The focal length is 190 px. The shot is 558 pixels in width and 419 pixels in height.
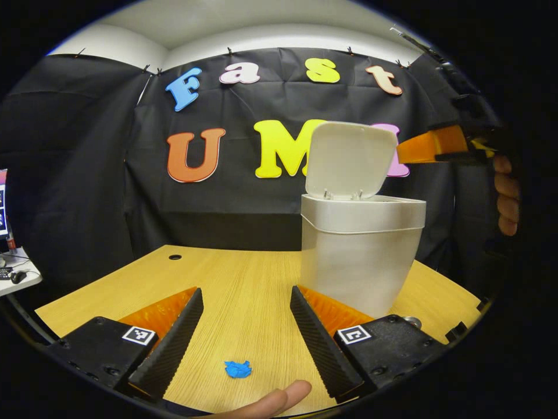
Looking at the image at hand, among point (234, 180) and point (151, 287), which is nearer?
point (151, 287)

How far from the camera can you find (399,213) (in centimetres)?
20.8

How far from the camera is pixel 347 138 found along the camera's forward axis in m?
0.35

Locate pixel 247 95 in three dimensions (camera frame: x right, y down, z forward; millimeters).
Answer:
(-127, -620, 727)

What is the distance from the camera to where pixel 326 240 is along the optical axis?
22.6 cm

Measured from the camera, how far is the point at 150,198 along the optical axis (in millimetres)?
702

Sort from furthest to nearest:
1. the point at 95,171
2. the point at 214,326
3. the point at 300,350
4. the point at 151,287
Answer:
1. the point at 95,171
2. the point at 151,287
3. the point at 214,326
4. the point at 300,350

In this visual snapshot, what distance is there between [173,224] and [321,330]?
809mm

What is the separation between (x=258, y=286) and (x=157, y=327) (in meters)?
0.41

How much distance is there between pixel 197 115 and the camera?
0.72 meters

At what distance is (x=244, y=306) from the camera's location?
352 mm

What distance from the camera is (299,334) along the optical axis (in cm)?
26.4

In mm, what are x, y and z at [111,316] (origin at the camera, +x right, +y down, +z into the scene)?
(-329, 254, 197)

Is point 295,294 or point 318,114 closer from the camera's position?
point 295,294

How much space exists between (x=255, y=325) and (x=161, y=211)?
687 mm

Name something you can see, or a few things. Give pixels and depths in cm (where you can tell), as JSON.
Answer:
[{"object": "wooden counter", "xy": [229, 280], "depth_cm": 47.3}, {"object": "blue crumpled paper", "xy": [238, 369]}, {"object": "pop can", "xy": [411, 320]}, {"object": "desktop bin", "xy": [360, 256], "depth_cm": 22.5}]

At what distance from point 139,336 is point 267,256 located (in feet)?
2.13

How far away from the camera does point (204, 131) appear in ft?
2.38
